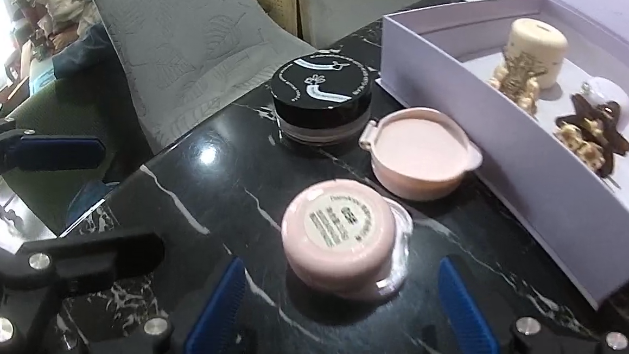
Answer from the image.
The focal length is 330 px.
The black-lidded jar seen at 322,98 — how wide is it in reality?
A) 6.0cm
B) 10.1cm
A) 6.0cm
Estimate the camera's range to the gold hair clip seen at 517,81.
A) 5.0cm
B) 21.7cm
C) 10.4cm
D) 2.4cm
B) 21.7cm
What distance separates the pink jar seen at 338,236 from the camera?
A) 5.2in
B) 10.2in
A) 5.2in
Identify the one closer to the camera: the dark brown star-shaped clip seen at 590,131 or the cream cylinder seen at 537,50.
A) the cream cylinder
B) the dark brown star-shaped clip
B) the dark brown star-shaped clip
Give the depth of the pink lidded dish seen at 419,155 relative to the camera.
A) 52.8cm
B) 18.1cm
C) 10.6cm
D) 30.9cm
B) 18.1cm
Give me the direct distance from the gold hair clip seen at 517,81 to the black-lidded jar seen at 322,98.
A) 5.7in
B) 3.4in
A) 5.7in
